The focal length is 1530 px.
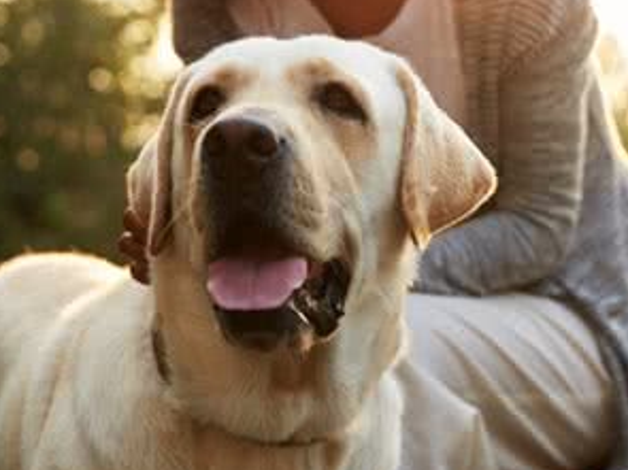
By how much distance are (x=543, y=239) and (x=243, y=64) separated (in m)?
1.22

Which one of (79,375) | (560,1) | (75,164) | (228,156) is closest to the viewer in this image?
(228,156)

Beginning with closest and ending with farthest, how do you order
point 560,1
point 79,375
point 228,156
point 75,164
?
point 228,156, point 79,375, point 560,1, point 75,164

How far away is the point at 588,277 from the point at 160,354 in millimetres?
1375

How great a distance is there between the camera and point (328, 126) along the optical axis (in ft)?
8.36

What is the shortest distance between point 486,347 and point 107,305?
35.2 inches

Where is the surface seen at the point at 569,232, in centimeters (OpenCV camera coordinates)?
(60, 0, 359)

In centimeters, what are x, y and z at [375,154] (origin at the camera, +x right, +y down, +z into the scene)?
(10, -14, 259)

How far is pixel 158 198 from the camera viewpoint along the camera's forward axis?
259 cm

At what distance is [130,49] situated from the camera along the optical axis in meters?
26.9

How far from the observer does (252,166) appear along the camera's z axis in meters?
2.34

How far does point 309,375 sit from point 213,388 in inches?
6.7

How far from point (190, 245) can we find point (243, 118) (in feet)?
1.02

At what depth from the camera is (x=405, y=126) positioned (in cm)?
266

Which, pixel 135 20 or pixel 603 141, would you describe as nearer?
pixel 603 141

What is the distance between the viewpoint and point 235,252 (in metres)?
2.45

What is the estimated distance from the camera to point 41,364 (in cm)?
314

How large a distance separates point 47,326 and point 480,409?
98 centimetres

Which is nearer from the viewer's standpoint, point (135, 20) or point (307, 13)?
point (307, 13)

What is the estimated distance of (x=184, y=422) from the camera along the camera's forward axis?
2.66 m

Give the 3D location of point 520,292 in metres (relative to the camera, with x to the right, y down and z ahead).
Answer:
(0.50, 0.14, 3.68)

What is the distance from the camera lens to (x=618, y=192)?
12.4ft

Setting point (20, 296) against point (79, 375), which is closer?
point (79, 375)
